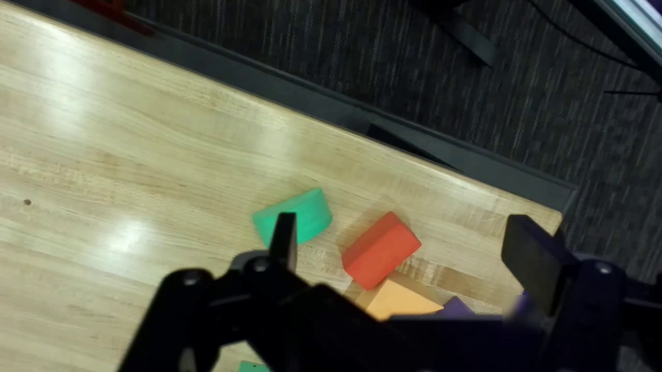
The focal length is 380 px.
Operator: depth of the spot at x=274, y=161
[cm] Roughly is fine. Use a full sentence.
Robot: The z-distance from the camera to the spot at x=274, y=161 is 40 centimetres.
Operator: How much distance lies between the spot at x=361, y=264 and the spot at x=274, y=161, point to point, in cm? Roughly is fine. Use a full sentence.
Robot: The actual distance between the spot at x=361, y=264 and the spot at x=274, y=161 is close to 14 centimetres.
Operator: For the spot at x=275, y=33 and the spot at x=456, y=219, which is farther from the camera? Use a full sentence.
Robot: Out of the spot at x=275, y=33 and the spot at x=456, y=219, the one further from the camera is the spot at x=275, y=33.
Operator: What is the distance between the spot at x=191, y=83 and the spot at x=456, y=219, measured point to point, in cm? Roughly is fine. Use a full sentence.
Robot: Measured in 3D, the distance from the spot at x=191, y=83 to the spot at x=456, y=219 is 31 centimetres.
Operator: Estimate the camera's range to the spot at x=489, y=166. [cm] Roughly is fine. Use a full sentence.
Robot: The spot at x=489, y=166 has a depth from the camera of 148 centimetres.
